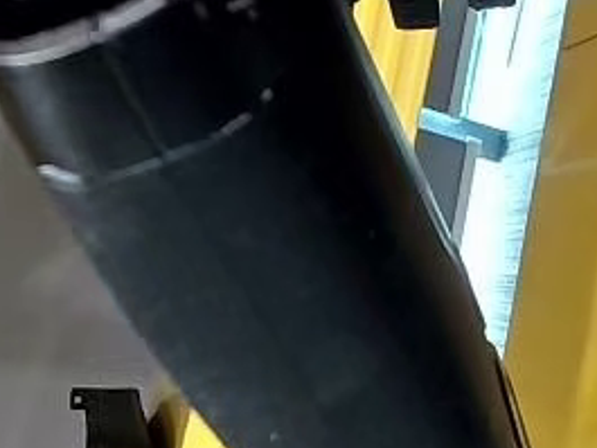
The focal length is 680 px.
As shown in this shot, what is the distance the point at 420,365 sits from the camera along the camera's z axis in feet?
0.227

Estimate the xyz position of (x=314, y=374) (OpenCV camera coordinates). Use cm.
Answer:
(0.2, 1.4, 6.7)

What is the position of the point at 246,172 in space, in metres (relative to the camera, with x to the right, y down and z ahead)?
(-0.004, -0.004, 0.056)

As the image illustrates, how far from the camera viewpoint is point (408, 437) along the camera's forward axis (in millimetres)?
72

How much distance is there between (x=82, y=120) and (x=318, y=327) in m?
0.026

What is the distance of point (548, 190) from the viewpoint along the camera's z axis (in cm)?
73.2

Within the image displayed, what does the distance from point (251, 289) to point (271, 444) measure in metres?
0.021

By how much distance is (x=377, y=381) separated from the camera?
0.068 meters

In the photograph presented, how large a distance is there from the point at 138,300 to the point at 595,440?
575 millimetres

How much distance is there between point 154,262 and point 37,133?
0.044 feet

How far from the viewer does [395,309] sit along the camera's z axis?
65 mm

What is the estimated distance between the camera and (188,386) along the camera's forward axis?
0.236 feet

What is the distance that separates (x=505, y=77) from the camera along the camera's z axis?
939 mm

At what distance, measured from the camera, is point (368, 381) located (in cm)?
6.8

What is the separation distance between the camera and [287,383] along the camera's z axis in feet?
0.222

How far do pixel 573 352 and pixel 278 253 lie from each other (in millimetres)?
619

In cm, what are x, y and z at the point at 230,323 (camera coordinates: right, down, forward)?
(-0.6, 0.9, 6.4)
